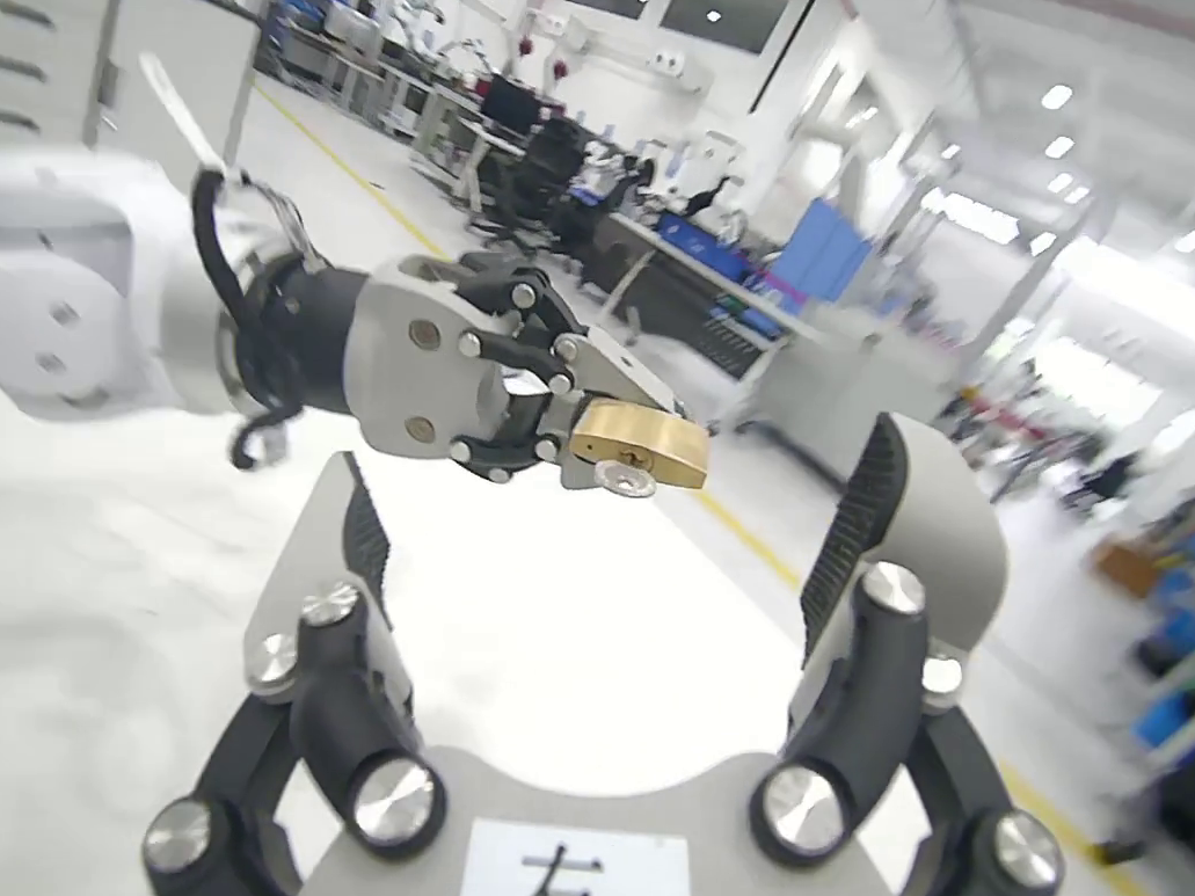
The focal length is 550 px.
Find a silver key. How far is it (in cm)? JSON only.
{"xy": [629, 476], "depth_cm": 21.0}
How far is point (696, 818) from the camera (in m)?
0.069
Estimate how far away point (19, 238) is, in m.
0.186
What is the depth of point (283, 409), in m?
0.251
